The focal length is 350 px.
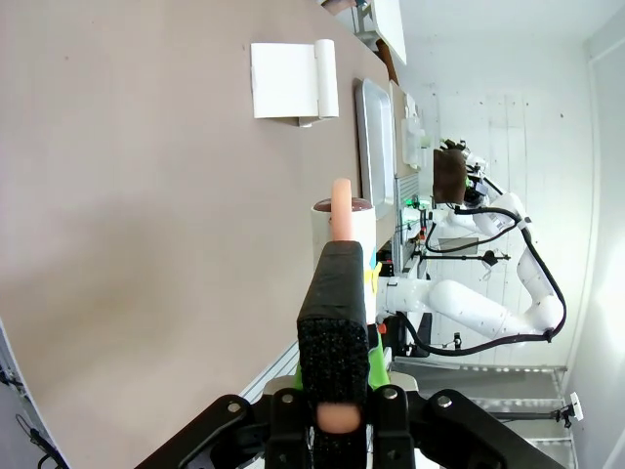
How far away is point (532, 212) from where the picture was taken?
3507 millimetres

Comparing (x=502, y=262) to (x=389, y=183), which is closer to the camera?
(x=389, y=183)

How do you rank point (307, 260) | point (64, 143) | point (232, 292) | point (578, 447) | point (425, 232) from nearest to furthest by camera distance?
point (64, 143) < point (232, 292) < point (307, 260) < point (425, 232) < point (578, 447)

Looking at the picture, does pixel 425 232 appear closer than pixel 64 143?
No

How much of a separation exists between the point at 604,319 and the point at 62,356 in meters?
4.13

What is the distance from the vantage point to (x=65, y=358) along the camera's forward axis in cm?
21.0

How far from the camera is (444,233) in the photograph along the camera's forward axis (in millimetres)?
2667

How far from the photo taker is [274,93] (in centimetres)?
43.1

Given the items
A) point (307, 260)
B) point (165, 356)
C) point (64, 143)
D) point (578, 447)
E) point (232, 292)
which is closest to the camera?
point (64, 143)

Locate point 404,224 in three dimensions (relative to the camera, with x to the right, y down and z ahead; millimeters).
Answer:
(608, -104, 2292)

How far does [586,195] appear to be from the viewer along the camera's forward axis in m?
3.10

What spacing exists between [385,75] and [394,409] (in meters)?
1.21

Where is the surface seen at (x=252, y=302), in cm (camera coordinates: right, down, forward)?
(-7.7, 8.0, 44.5)

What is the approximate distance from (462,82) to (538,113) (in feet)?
3.15

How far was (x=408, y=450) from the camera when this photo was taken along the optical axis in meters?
0.08

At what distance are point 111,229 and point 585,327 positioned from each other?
4.64 m

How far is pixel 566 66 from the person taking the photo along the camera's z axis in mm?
2870

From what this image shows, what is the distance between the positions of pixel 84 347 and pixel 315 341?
0.728 feet

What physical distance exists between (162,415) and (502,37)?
4456 mm

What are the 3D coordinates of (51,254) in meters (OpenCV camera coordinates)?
(-0.186, 0.010, 0.204)

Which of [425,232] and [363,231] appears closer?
[363,231]

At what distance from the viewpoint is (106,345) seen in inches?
9.72

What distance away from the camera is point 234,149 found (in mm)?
401
